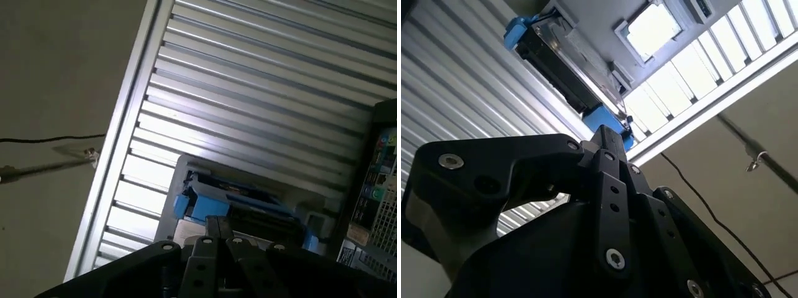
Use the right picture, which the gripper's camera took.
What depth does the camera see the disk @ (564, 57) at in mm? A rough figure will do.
about 163 mm
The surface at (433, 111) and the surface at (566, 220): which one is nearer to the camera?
the surface at (566, 220)
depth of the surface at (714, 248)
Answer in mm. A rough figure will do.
about 88 mm
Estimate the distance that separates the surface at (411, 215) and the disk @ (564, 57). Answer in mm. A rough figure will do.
about 127 mm
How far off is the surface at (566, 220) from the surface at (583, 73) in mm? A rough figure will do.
about 122 mm
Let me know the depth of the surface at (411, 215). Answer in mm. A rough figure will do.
about 71 mm
